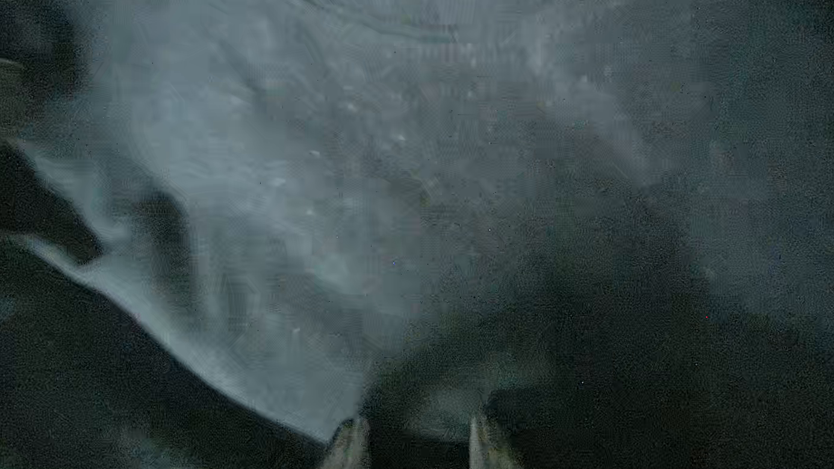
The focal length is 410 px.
the black cloth at pixel 343,113 left-right relation to gripper: left
forward TCP travel left to the black cloth at pixel 343,113: 3cm
